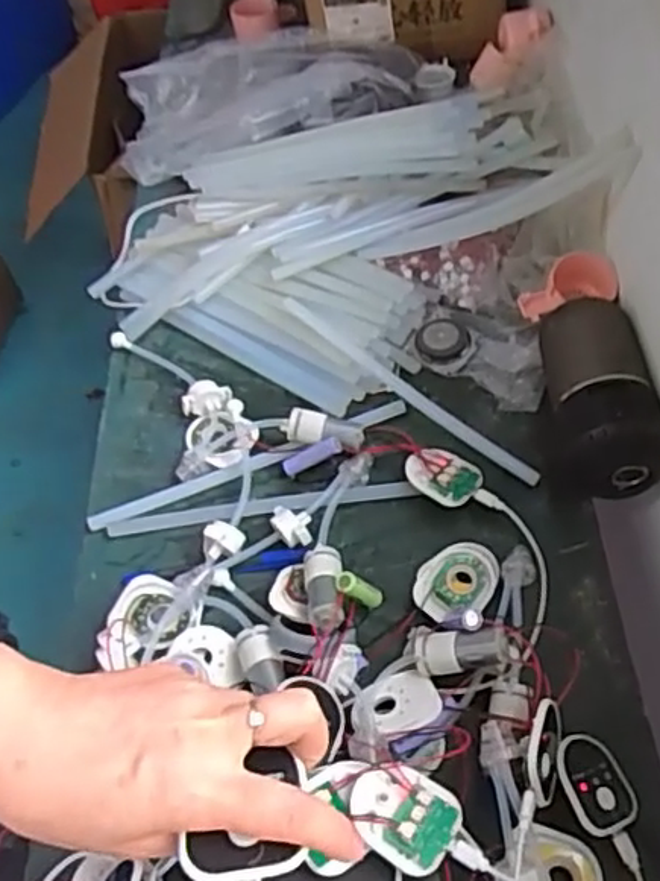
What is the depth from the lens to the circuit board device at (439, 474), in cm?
67.4
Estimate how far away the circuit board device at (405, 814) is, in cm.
46.0
